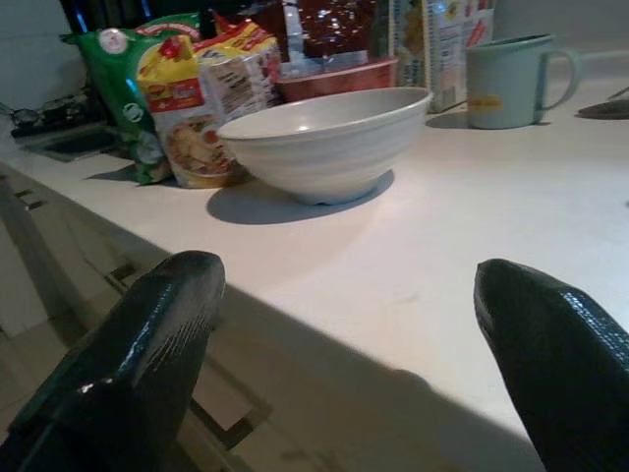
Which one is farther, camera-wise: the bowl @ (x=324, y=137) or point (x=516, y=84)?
point (x=516, y=84)

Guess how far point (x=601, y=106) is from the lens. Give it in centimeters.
39.8

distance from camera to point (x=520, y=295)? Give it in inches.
3.1

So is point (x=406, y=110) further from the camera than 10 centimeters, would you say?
yep

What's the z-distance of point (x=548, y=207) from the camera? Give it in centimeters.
24.2

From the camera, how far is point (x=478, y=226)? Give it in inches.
9.3

